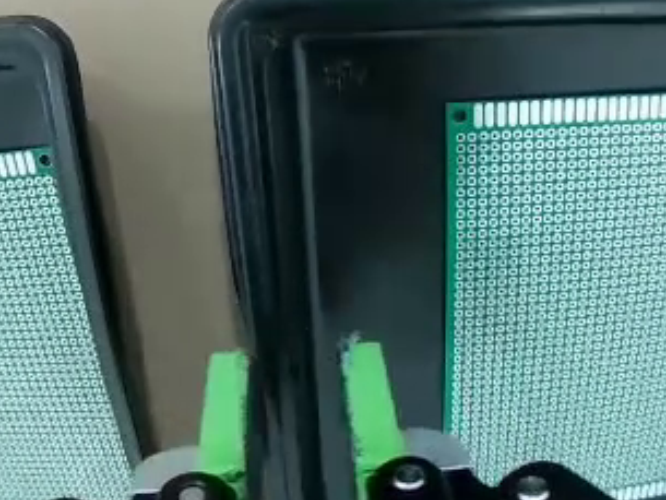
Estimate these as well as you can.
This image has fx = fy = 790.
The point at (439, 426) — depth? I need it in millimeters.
The depth is 200mm.
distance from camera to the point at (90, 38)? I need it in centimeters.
Close to 16.0cm.
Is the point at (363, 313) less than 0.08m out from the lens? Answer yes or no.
no
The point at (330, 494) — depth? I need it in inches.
Somewhere near 7.9in.
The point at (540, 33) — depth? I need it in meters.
It's 0.158m away.
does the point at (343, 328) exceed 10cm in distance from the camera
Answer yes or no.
yes
